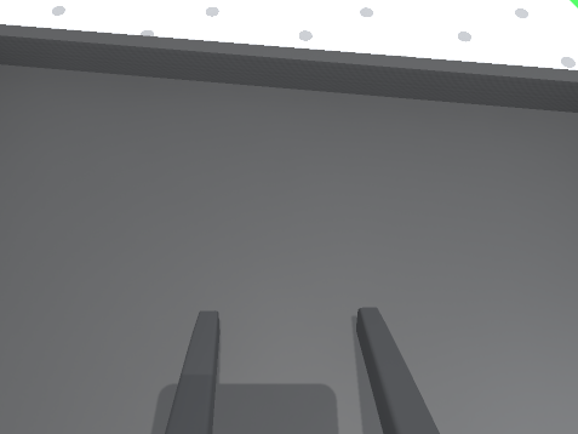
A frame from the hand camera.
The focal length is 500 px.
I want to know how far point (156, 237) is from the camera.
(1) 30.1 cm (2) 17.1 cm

2

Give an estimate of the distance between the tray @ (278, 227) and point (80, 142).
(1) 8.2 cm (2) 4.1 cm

1

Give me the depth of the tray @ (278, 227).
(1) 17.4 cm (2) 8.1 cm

1

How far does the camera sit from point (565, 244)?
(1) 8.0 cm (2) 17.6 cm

2

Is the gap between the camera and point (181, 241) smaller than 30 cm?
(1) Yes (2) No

1

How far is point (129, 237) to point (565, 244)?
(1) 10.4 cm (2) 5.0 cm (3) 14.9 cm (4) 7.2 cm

3

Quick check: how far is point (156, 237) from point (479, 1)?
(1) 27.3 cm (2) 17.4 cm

2

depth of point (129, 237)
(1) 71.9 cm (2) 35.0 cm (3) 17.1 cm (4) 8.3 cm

3

